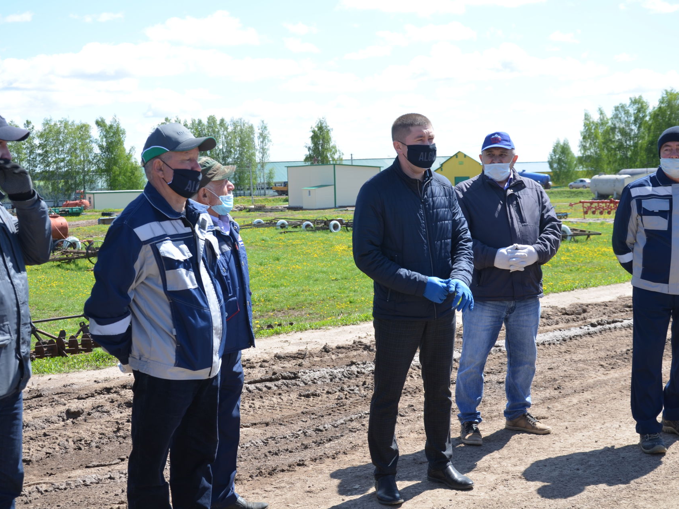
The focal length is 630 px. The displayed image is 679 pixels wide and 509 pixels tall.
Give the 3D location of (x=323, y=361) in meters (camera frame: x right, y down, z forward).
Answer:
(-0.19, 1.24, 7.30)

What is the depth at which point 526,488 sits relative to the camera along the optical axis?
4281 mm

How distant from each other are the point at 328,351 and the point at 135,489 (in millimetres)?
4485

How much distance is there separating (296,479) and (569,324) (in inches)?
229

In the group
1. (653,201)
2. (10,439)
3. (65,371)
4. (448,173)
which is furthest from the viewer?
(448,173)

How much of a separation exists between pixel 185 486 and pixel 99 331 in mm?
1030

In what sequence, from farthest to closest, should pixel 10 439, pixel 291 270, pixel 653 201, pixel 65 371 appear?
1. pixel 291 270
2. pixel 65 371
3. pixel 653 201
4. pixel 10 439

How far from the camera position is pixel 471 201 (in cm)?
519

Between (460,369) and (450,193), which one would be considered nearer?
(450,193)

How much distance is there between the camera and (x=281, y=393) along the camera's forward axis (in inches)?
248

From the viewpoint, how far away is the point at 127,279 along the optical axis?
3.15 meters

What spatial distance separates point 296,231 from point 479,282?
79.8 ft

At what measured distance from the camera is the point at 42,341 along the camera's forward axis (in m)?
8.59

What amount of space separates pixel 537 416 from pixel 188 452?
136 inches

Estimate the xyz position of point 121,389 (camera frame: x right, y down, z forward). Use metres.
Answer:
(-2.15, 1.34, 6.18)

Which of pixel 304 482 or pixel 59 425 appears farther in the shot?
pixel 59 425

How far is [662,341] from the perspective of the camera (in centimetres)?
494

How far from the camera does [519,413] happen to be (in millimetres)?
5349

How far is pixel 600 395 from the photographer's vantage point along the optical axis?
616 cm

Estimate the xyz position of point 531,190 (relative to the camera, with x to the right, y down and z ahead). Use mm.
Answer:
(1626, -544, 5310)

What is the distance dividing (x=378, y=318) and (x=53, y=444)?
2.93 m

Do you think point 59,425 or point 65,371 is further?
point 65,371

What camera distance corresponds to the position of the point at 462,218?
450 cm
